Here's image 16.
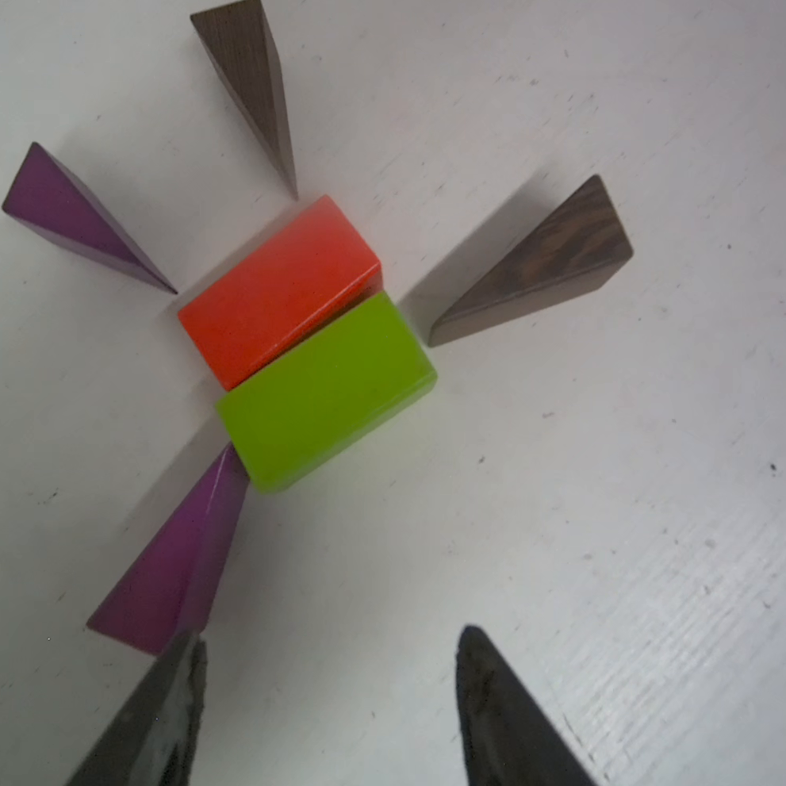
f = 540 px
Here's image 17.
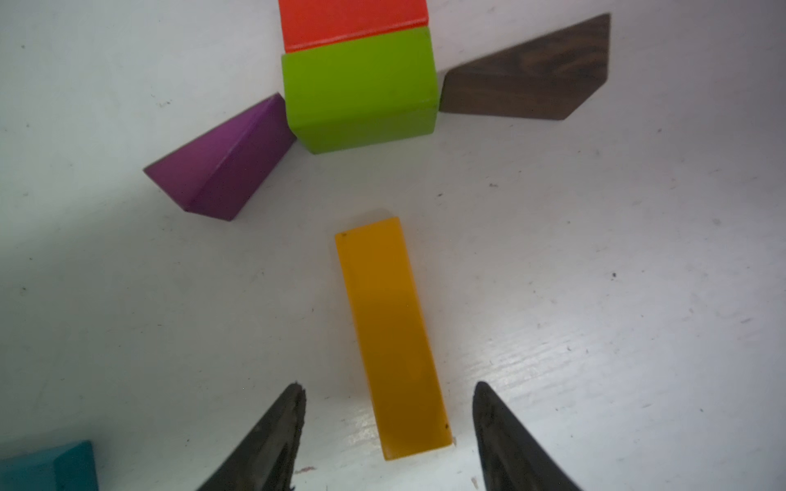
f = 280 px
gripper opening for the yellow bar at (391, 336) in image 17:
1.1 inches
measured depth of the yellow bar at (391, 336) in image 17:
4.5 inches
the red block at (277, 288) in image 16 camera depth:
6.4 inches
